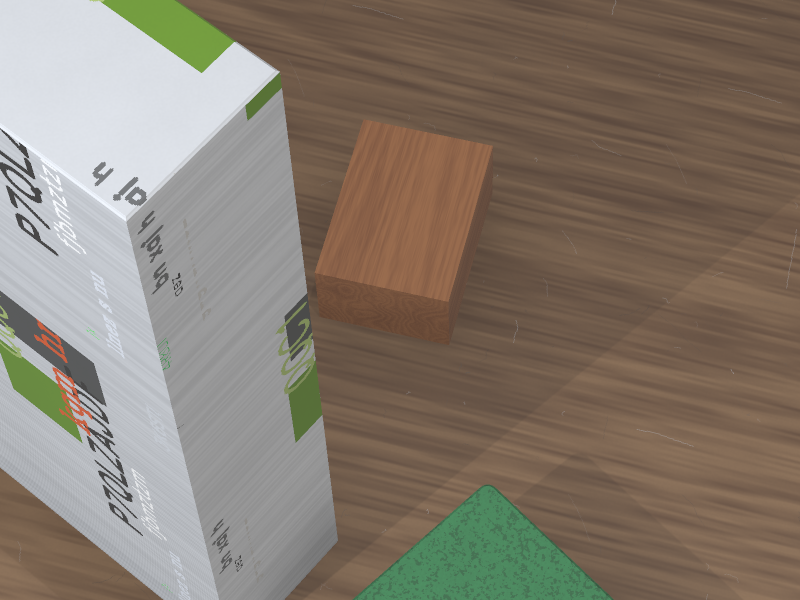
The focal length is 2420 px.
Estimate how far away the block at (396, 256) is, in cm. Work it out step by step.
True size ≈ 7.6 cm
Opposite edges: (376, 328), (431, 133)
Size in pixels = √((431 - 376)² + (328 - 133)²) = 203 px
Depth = focal length · true size / size in pixels = 2420 · 7.6 / 203 = 90.6 cm
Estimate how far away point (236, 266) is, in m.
0.646
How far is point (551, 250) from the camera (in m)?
0.912
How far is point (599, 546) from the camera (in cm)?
85.3
